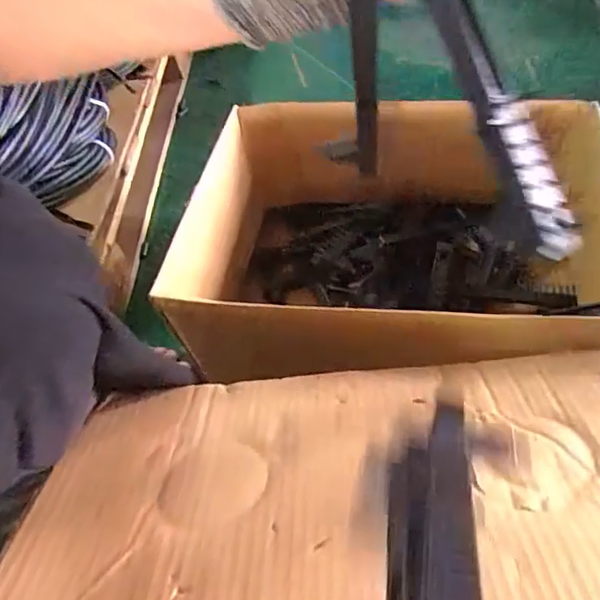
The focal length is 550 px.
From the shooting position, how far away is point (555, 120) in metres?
0.590

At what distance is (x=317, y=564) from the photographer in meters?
0.338

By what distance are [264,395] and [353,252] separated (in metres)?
0.247

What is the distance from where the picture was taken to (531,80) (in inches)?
36.58

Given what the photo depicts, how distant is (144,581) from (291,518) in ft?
0.286

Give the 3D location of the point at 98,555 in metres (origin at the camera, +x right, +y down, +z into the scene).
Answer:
(-0.116, 0.148, 0.368)

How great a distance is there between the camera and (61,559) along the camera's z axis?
1.214ft

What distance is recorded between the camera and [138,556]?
1.189 feet

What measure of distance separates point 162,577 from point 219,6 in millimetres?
314

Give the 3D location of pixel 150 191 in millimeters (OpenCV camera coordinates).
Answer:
(-233, -180, 891)

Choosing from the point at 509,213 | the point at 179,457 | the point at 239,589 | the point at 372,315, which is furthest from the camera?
the point at 509,213

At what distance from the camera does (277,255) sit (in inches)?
28.09

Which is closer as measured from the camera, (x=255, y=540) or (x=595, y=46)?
(x=255, y=540)

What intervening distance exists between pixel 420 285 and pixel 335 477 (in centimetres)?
32.0

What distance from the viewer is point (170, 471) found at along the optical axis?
1.367ft

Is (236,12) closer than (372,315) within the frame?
Yes

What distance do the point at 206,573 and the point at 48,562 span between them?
9.7cm

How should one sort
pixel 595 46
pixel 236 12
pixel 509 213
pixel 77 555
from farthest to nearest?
1. pixel 595 46
2. pixel 509 213
3. pixel 77 555
4. pixel 236 12

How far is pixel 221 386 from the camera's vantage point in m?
0.492

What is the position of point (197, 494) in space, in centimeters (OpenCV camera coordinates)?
(-6.4, 12.4, 39.4)

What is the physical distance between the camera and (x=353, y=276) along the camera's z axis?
2.179ft

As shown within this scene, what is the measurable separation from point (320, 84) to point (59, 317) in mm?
839

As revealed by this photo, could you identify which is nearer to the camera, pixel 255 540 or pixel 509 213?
pixel 255 540
